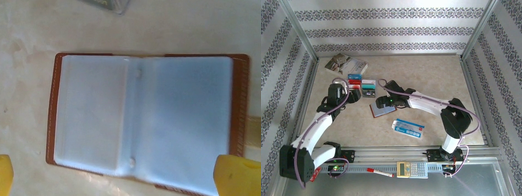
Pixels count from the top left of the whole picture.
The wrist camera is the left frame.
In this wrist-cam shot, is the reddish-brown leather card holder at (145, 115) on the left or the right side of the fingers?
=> Right, as far as I can tell.
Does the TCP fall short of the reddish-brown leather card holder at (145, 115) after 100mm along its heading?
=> No
